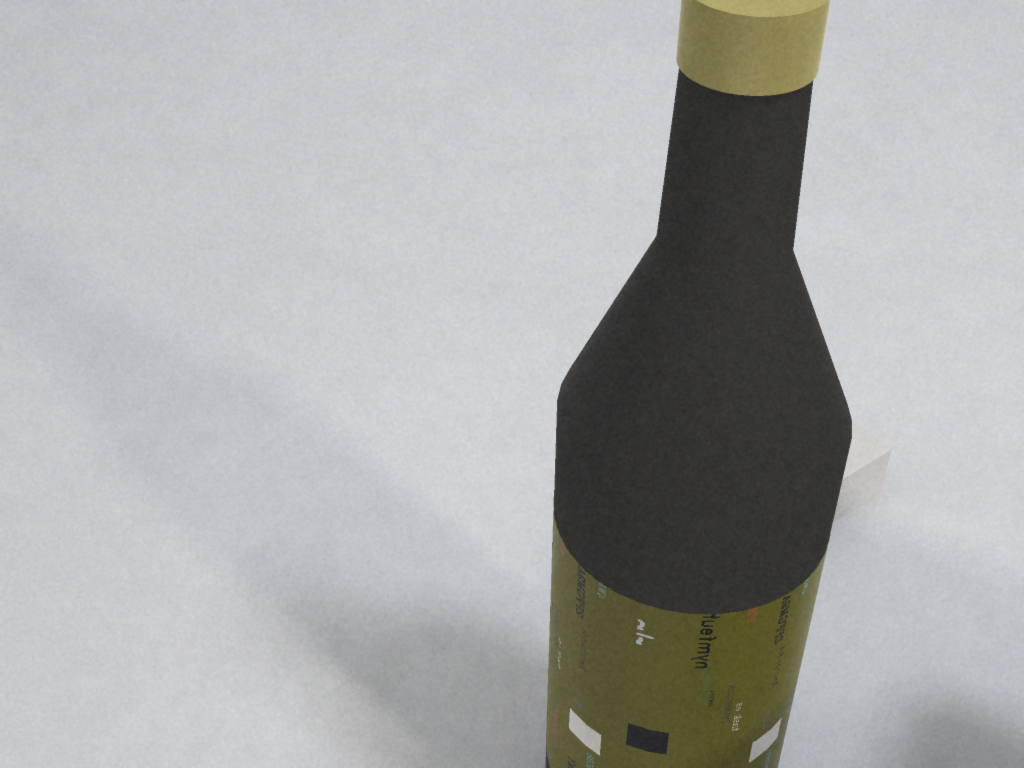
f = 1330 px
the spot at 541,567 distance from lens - 552 mm
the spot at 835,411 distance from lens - 327 mm
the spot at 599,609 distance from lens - 354 mm
